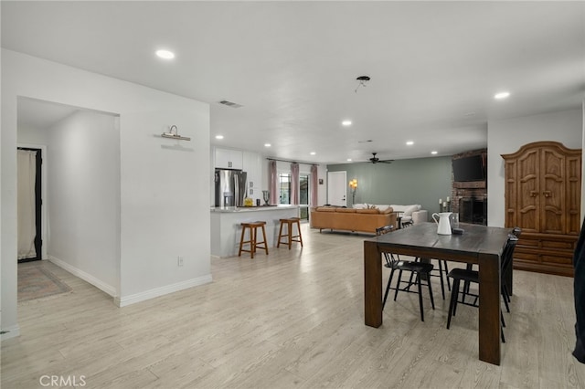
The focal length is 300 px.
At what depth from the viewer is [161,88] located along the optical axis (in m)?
3.63

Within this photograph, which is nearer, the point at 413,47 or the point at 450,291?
the point at 413,47

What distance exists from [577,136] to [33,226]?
30.4 ft

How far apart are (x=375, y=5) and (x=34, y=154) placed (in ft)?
20.8

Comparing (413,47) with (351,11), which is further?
(413,47)

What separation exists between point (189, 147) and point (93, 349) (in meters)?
2.47

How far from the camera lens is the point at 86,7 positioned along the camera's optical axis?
2.03 m

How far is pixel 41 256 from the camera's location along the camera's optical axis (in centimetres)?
557

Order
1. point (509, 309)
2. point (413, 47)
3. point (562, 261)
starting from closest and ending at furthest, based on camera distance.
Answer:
1. point (413, 47)
2. point (509, 309)
3. point (562, 261)

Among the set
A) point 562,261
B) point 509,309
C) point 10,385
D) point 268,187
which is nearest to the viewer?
point 10,385

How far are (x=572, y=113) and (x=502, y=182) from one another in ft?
4.51

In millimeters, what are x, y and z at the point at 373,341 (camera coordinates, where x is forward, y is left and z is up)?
(2580, -694, -1267)

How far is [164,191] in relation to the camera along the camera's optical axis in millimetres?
3754

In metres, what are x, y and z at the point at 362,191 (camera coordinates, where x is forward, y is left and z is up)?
(12.83, -2.98, 0.14)

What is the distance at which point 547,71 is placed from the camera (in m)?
3.17

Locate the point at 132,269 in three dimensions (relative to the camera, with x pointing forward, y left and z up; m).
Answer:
(3.49, 1.85, -0.88)

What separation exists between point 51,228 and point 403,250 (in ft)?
19.8

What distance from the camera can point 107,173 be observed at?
12.2 ft

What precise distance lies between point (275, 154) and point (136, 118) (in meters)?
6.60

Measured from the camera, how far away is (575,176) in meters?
4.39

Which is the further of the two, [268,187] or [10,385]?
[268,187]

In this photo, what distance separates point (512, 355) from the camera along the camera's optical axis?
2.37 meters

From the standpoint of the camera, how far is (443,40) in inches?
97.7
